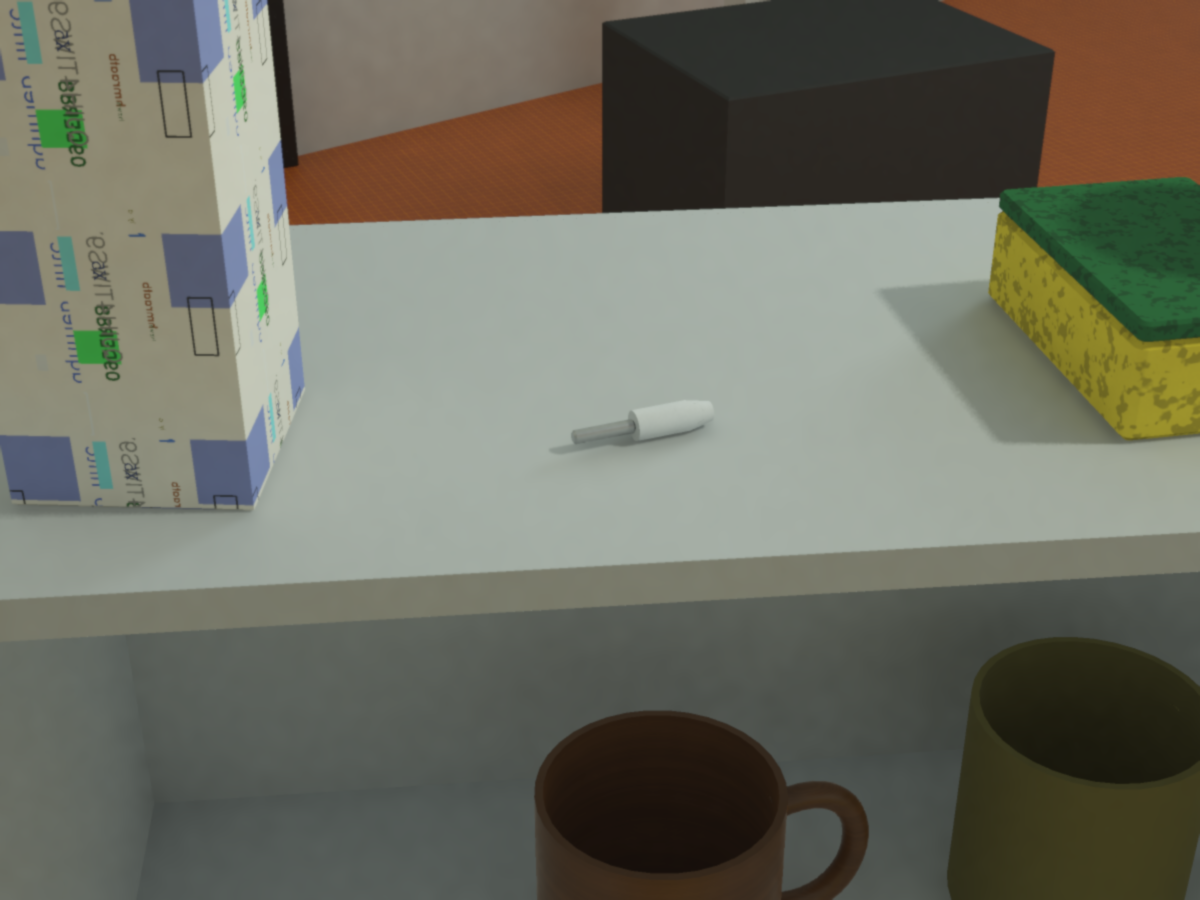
[request] Taking depth into account, what's the distance between the plug at pixel 651,422 and the mug at pixel 677,815 in mm? A rough figure will do. Digits only.
[reply] 243
[request] Taking depth into account, what's the distance between the sponge at pixel 1110,294 and the surface at 379,814 in mm? A rough figure will do. Digits only.
[reply] 394
[request] Taking depth into account, what's the distance between the surface at 1053,262 and the surface at 890,456 in mm? A rough figure will do. Digits only.
[reply] 88
[request] Taking depth into account, what's the distance between the surface at 856,701 and the surface at 412,145 in mm? A rough figure will do. Digits only.
[reply] 3513
[request] Taking depth into account, what's the distance between the surface at 160,86 and the surface at 914,311 in mm? A rough figure will do. Digits only.
[reply] 258
[request] For this photo, is the sponge at pixel 1110,294 or the mug at pixel 677,815 closer to the camera?
[reply] sponge
[request] Along the viewing direction, how far away is the surface at 890,456 in mm? A rough figure will do. Digits only.
[reply] 464
